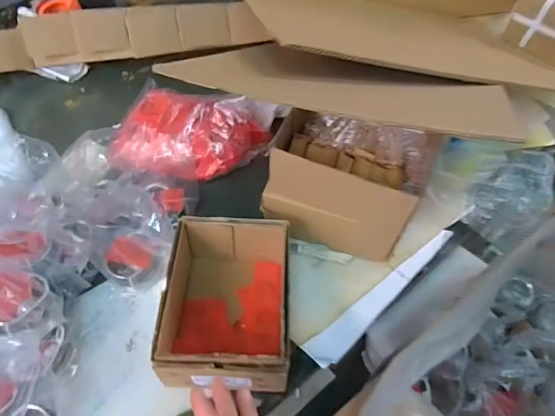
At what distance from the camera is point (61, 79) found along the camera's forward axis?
32.74 inches

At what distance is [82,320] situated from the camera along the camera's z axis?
1.948 feet

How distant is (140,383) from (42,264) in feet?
0.651

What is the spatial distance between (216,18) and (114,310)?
0.552 meters

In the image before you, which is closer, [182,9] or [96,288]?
[96,288]

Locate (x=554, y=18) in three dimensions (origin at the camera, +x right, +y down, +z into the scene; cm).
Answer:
(54.1, -36.9, 84.1)

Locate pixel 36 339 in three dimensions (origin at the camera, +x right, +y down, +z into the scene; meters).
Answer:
(-0.294, 0.161, 0.527)

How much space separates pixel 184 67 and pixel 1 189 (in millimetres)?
312

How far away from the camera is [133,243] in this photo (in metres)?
0.591

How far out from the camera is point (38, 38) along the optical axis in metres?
0.794

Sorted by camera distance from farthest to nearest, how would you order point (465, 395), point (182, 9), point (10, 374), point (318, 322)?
point (182, 9) → point (465, 395) → point (318, 322) → point (10, 374)

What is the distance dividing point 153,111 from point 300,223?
31.6 centimetres

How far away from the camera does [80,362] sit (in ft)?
1.850

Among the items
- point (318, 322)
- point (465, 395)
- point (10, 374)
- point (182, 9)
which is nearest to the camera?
point (10, 374)

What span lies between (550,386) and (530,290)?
17.3 cm

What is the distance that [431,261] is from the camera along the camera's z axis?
654 millimetres

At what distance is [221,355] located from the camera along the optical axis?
47.0cm

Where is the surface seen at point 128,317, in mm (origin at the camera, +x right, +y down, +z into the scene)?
(-208, 153, 601)

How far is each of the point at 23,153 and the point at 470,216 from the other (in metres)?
0.670

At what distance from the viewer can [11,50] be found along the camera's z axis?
0.781 metres

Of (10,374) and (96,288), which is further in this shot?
(96,288)

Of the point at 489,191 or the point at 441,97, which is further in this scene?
the point at 489,191

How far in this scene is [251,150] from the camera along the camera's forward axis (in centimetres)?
71.7
